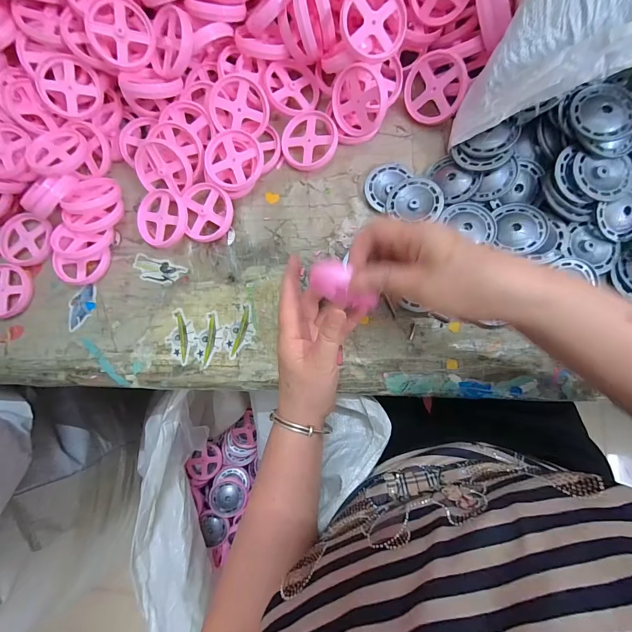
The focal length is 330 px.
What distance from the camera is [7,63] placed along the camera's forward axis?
38.2 cm

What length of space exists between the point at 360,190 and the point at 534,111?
0.566 ft

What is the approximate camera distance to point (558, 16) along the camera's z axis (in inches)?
10.79

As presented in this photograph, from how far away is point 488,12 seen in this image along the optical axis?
0.310 meters

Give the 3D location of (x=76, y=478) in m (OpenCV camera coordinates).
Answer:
(-0.351, 0.238, 0.486)

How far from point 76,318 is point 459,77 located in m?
0.496

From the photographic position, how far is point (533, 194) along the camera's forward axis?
1.139ft

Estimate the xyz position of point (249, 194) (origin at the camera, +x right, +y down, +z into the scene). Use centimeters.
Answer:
(-7.8, -14.2, 38.7)

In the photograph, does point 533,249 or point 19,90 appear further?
point 19,90

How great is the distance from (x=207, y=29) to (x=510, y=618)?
0.536 meters

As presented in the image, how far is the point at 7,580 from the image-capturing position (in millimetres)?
374

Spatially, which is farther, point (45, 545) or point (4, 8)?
point (45, 545)

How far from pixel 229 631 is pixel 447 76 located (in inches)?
20.99

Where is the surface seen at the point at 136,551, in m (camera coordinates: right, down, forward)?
(-0.226, 0.296, 0.416)

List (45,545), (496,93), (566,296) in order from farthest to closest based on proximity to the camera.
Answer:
(45,545) > (496,93) > (566,296)

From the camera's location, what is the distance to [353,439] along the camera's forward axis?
382 mm

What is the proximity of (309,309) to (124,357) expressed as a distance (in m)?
0.223

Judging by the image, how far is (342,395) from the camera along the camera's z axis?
1.191ft

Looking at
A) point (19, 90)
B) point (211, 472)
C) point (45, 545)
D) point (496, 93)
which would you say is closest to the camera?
point (496, 93)

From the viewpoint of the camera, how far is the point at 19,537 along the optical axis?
39.4 centimetres

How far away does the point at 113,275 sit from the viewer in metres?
0.392

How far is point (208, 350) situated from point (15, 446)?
24.4 centimetres

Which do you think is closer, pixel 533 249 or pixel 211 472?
pixel 533 249
